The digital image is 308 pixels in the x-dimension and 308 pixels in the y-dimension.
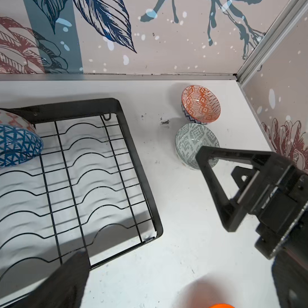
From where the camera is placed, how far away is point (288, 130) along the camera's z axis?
57.4 cm

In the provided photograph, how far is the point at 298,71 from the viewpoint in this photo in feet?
1.69

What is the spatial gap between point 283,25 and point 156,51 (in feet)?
1.31

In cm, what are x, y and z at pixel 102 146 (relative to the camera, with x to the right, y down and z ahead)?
(-10.8, -1.6, 42.4)

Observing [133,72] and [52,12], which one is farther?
[133,72]

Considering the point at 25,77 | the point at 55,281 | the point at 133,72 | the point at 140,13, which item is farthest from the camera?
the point at 133,72

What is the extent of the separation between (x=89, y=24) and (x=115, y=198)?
368mm

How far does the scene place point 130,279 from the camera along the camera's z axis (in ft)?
1.16

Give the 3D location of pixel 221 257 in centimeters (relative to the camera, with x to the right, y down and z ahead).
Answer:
(15.1, 21.3, 40.2)

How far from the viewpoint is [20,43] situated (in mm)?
451

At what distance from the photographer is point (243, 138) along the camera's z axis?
0.56 meters

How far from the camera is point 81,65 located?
52.6cm

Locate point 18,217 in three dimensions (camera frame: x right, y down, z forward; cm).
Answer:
(-21.8, 9.6, 34.3)

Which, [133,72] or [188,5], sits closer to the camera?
[188,5]

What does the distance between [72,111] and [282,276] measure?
422 millimetres

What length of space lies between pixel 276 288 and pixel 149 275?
32.5cm

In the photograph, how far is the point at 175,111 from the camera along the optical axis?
1.771ft

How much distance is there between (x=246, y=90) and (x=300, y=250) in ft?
2.32

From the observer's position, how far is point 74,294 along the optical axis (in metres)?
0.09

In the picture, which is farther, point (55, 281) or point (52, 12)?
point (52, 12)

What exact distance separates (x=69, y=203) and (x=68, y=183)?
35 mm

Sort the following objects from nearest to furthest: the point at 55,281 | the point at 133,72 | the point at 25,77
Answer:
the point at 55,281 → the point at 25,77 → the point at 133,72

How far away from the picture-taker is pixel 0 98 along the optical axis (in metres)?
0.44
